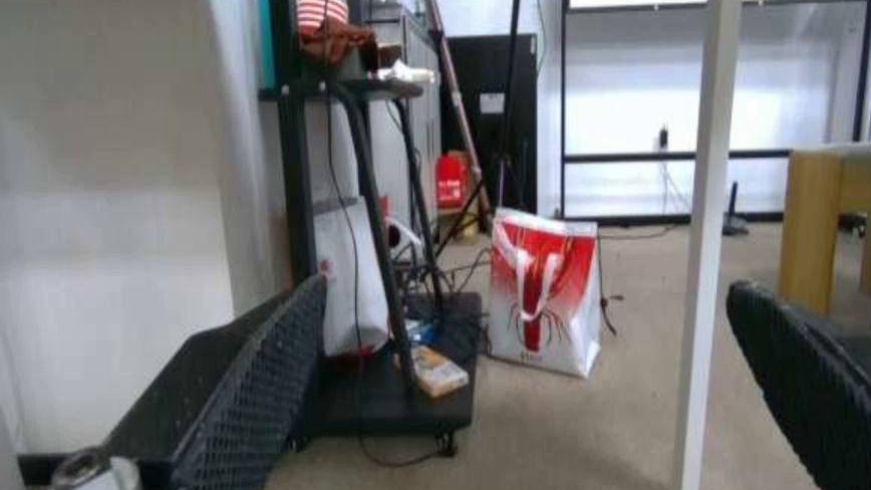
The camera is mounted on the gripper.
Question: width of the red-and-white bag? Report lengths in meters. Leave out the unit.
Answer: 0.3

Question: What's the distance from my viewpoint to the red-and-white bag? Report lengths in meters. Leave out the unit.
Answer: 1.3

